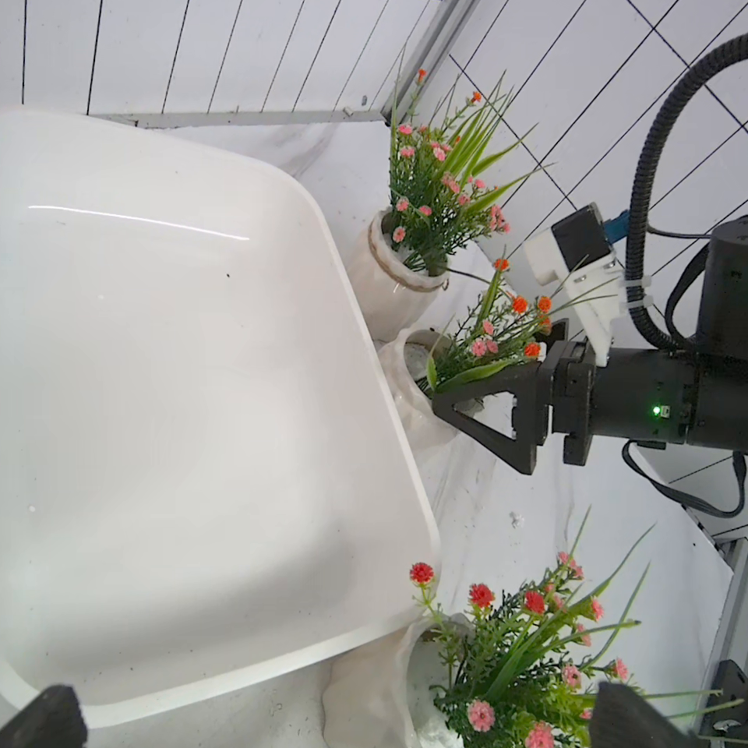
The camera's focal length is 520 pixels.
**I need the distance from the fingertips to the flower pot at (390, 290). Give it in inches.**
I'd put it at 15 inches.

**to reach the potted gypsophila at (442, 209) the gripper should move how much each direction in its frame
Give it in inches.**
4 inches right, 1 inch up and 16 inches forward to get there.

